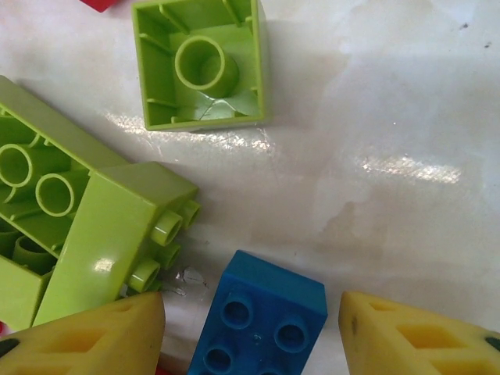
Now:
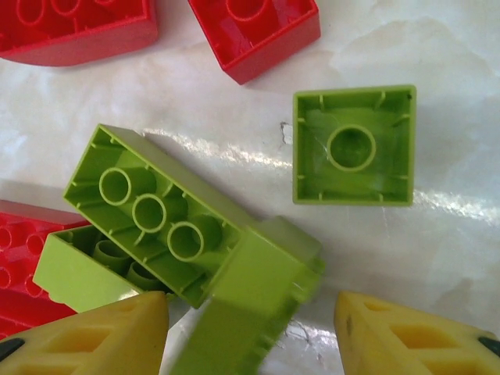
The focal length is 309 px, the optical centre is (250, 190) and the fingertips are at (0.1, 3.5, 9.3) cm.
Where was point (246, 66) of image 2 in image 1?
out of view
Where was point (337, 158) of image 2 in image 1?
[190, 77]
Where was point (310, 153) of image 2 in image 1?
[171, 79]
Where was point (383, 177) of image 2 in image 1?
[246, 97]
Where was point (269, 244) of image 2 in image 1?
[113, 184]
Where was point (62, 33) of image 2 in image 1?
out of view
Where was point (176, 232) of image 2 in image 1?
[44, 185]
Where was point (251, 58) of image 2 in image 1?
out of view
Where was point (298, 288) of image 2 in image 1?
[159, 232]
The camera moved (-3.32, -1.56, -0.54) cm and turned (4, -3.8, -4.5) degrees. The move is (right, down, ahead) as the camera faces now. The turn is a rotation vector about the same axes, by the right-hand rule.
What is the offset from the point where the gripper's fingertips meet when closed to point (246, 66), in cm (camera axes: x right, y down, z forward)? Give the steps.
In image 1: out of view, so can't triangulate
Depth by eye ~ 9.6 cm
Right of the camera = (x - centre x) * depth / focal length = (246 - 250) * 9.6 / 309 = -0.1 cm
Down from the camera = (y - centre y) * depth / focal length = (66 - 190) * 9.6 / 309 = -3.9 cm
From the fingertips = (right, down, depth) - fingertips = (-0.1, -3.9, 9.6) - (0.1, 3.5, 9.3) = (-0.2, -7.4, 0.3) cm
Between the fingers? no
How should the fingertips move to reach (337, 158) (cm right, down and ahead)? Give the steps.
In image 1: (190, 77)
Lens distortion: small
Corrected for the turn = (190, 77) rotated by (-4, 3.8, 4.5) degrees = (220, 98)
Shift in x = 220 - 337 = -117 px
Pixels from centre = 220 - 250 = -30 px
Depth = (focal length * move right - pixels from centre * move ahead) / shift = (309 * (-3.32) - (-30) * (-0.54)) / (-117) = (-1025.88 - 16.2) / (-117) = -1042.08 / (-117) = 8.9 cm
Right of the camera = (x - centre x) * depth / focal length = (337 - 250) * 8.9 / 309 = 2.5 cm
Down from the camera = (y - centre y) * depth / focal length = (158 - 190) * 8.9 / 309 = -0.9 cm
From the fingertips = (right, down, depth) - fingertips = (2.5, -0.9, 8.9) - (0.1, 3.5, 9.3) = (2.4, -4.4, -0.4) cm
Between the fingers? no
